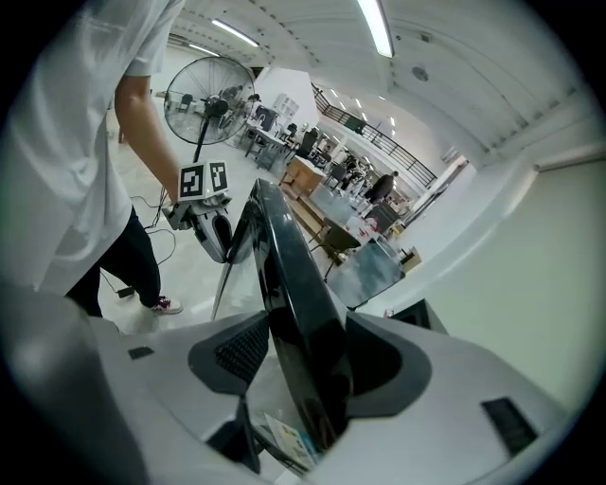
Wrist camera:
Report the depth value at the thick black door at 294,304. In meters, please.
That's 0.101 meters.
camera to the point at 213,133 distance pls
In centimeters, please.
That's 269.1 centimeters.
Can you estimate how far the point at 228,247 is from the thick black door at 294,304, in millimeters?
Around 227 millimeters, point to point.
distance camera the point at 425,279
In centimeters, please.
Depth: 112.6 centimeters.
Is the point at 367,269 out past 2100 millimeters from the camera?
no
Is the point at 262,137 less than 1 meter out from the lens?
no
